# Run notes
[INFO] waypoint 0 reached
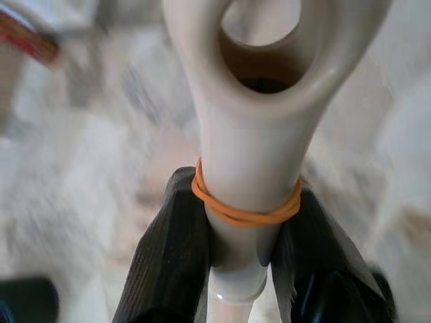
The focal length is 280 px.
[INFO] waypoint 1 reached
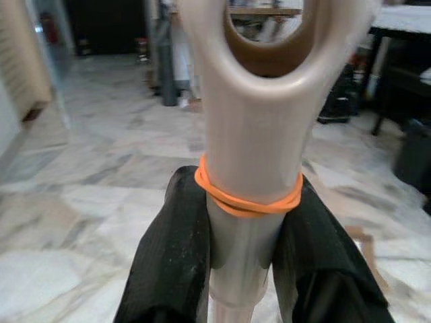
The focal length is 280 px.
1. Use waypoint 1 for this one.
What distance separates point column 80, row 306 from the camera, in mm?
853 mm, roughly.
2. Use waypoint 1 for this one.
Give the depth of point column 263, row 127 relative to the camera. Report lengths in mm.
Estimated at 62 mm.
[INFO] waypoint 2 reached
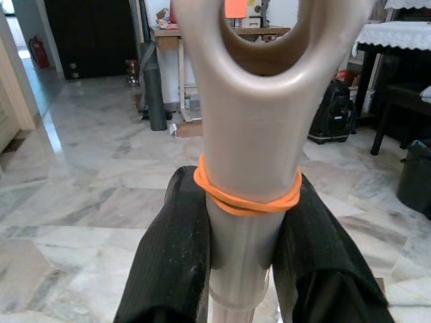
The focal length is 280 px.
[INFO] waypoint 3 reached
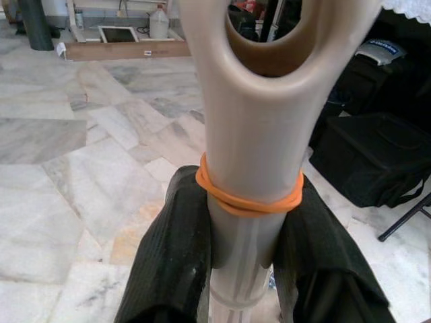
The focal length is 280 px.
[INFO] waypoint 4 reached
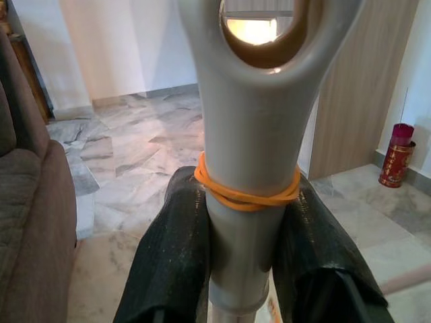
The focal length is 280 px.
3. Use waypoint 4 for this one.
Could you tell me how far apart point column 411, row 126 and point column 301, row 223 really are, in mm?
~1502 mm
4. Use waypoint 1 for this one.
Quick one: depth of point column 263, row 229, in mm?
The depth is 68 mm.
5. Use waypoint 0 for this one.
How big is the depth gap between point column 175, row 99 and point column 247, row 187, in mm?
I'd say 804 mm.
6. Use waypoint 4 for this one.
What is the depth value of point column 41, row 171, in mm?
Close to 852 mm.
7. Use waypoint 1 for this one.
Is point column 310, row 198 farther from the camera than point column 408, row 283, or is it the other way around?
I think point column 408, row 283.
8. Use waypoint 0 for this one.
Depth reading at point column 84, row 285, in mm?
895 mm.
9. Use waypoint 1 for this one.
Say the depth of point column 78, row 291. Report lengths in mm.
Depth: 894 mm.
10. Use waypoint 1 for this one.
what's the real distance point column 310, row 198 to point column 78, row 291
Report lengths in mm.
Estimated: 1031 mm.
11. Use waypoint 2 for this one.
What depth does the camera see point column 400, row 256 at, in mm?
The depth is 1093 mm.
